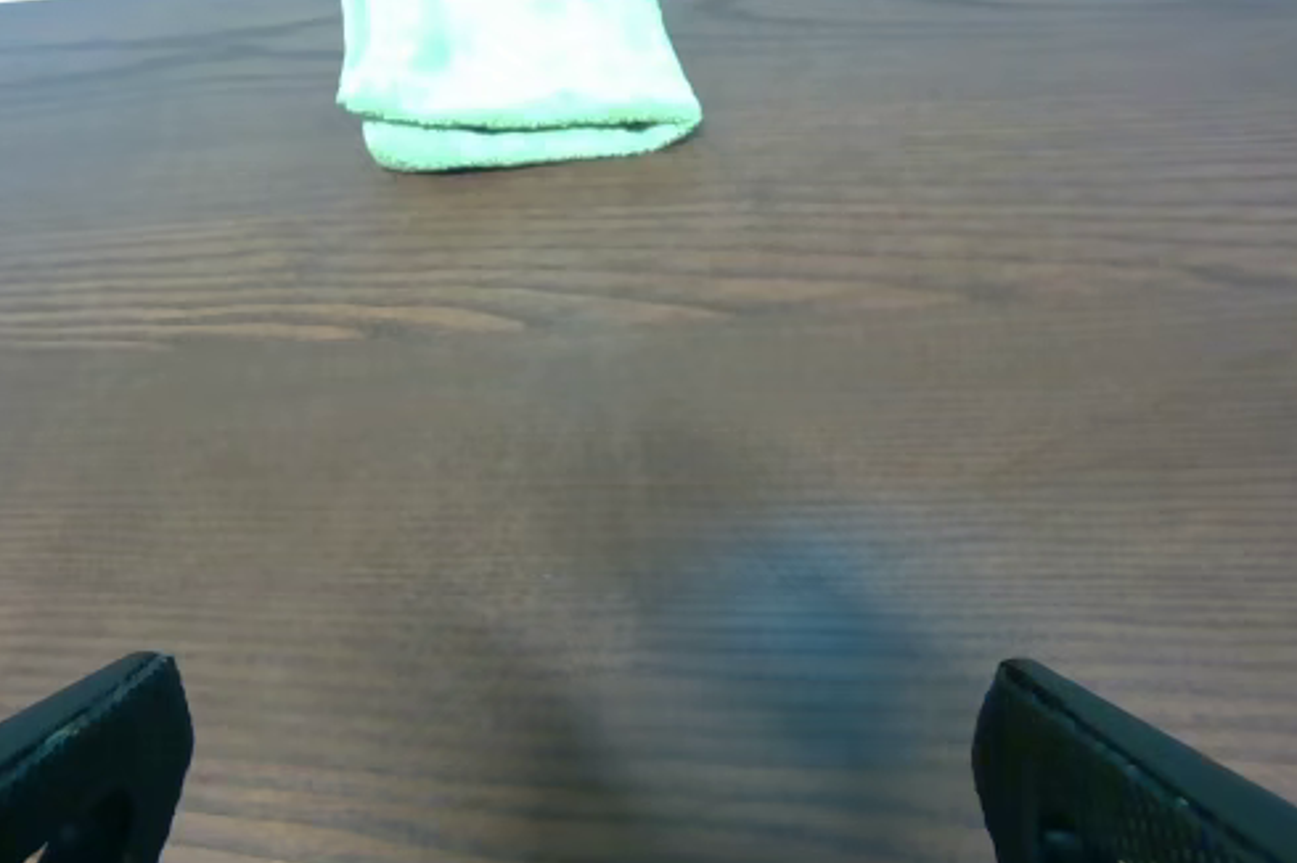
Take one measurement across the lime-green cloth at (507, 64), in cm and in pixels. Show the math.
Physical span ≈ 14.6 cm
Edges: (343, 76), (673, 53)
Apparent span = √((673 − 343)² + (76 − 53)²) = 331 px
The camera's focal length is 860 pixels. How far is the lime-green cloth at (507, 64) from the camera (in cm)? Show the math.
Distance = focal length × physical span / apparent span = 860 × 14.6 / 331 = 37.9 cm
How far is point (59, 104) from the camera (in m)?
0.470
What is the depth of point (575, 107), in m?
0.368
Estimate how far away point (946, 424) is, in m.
0.267
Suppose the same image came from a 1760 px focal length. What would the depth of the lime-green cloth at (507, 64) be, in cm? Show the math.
Distance = focal length × physical span / apparent span = 1760 × 14.6 / 331 = 77.6 cm
